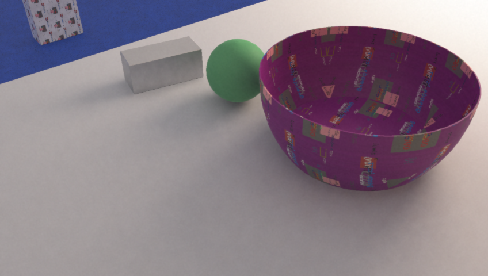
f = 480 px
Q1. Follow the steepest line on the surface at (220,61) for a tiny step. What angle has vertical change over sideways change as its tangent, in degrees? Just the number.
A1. 50

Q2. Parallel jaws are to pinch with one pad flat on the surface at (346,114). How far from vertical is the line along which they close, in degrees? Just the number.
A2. 0

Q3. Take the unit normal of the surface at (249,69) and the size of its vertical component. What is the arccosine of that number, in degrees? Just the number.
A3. 63

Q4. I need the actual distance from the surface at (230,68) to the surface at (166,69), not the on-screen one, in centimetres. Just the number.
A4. 9.5

